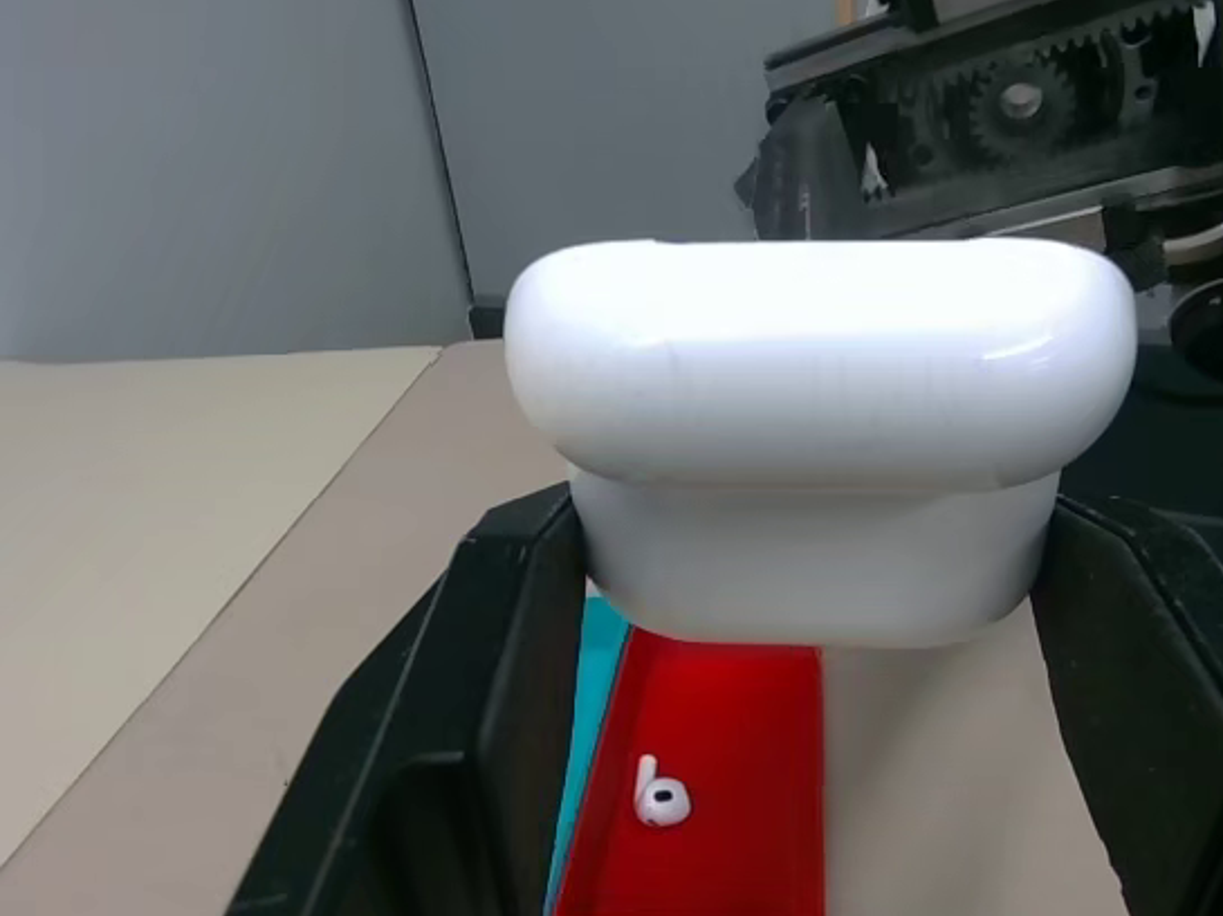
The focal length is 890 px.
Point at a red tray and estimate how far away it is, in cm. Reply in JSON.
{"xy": [681, 710], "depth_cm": 33.6}
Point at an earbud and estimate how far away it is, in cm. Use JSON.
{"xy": [660, 798], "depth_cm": 29.2}
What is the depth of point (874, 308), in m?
0.070
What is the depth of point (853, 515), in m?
0.085
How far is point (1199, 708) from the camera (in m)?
0.063
